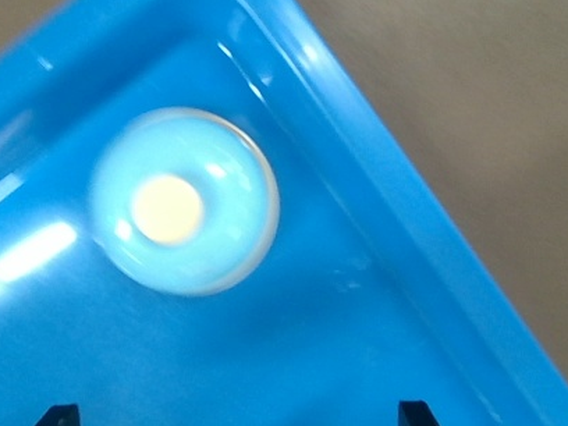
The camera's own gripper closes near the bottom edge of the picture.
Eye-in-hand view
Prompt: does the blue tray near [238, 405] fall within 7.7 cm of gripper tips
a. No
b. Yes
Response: b

